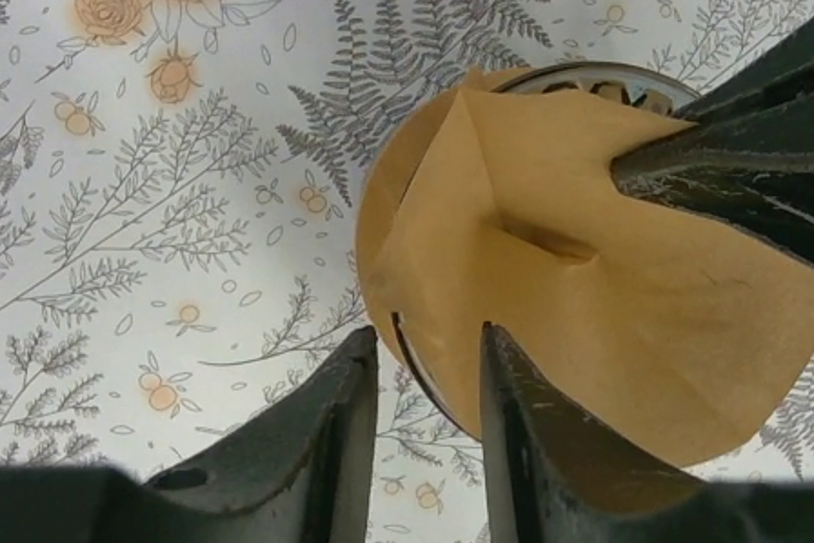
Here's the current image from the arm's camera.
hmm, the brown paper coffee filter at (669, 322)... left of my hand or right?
right
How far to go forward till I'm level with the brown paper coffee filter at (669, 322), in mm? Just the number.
31
